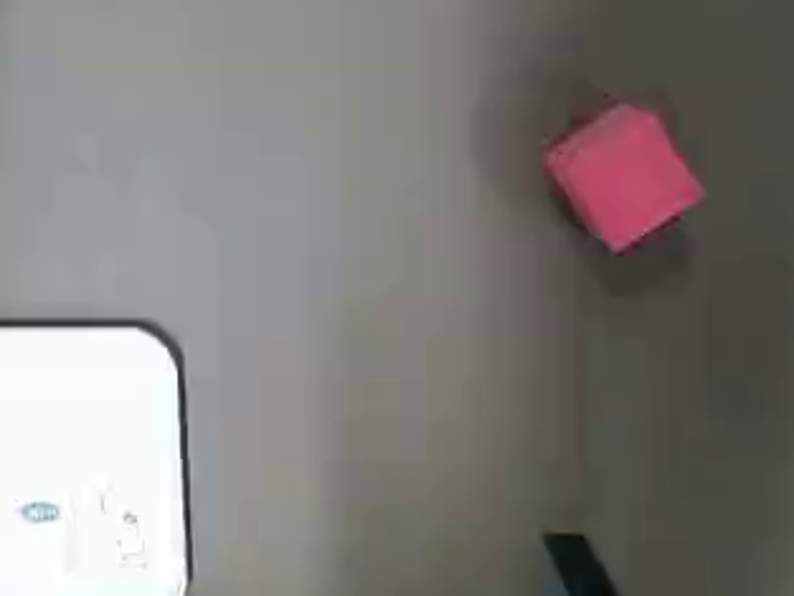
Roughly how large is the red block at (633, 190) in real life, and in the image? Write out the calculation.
Actual span ~ 7.1 cm
Edge pixels: (591, 124), (657, 226)
Apparent span = sqrt((657 - 591)**2 + (226 - 124)**2) = 121 px
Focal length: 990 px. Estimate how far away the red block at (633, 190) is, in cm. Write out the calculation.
Depth = focal length * actual span / apparent span = 990 * 7.1 / 121 = 58.1 cm
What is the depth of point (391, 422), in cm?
66.9
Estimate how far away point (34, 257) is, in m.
0.651
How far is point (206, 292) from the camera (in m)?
0.653
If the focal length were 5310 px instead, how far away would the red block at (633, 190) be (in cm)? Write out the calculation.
Depth = focal length * actual span / apparent span = 5310 * 7.1 / 121 = 311.6 cm
